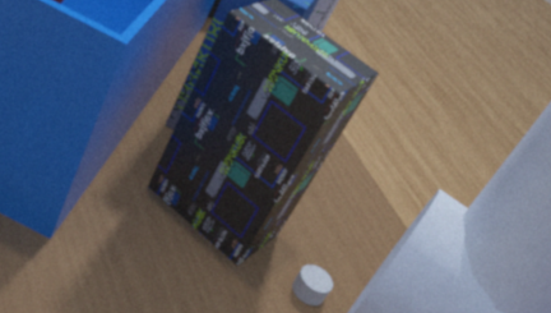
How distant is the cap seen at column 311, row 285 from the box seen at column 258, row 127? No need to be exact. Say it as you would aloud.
Thirteen centimetres.
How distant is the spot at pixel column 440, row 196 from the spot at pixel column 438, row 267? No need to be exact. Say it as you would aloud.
Five centimetres.
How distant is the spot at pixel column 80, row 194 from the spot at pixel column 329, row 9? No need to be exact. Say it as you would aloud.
Thirty-three centimetres.
